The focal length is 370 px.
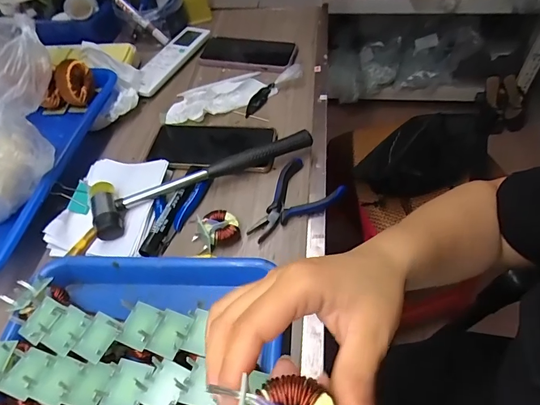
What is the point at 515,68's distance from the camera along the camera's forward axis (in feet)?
4.501

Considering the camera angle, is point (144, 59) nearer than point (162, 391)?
No

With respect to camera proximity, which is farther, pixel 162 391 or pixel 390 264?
pixel 162 391

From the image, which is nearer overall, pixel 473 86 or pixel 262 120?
pixel 262 120

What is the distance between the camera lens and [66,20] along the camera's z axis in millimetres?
635

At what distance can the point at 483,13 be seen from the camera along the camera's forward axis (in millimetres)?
1212

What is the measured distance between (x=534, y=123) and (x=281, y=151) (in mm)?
1499

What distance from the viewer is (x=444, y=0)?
1215 millimetres

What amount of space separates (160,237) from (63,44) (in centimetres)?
46.4

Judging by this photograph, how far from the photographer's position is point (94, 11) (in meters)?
0.647

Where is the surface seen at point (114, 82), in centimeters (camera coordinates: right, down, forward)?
(-21.5, -16.6, 52.8)

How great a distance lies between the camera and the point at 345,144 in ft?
2.478

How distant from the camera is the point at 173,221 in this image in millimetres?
421

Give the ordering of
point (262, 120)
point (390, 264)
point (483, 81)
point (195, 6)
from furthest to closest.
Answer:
point (483, 81) > point (195, 6) > point (262, 120) > point (390, 264)

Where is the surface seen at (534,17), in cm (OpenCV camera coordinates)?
(90.9, -63.4, 122.8)

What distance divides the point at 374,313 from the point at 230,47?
596mm

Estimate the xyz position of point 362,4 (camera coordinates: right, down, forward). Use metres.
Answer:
(0.318, -0.675, 1.252)

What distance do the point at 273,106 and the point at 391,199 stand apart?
277 millimetres

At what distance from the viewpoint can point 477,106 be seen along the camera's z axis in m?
1.501

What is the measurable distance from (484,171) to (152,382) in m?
0.641

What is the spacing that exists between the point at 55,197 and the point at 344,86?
1207mm

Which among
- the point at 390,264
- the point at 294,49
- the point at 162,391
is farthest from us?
the point at 294,49

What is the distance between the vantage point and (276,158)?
46.6cm
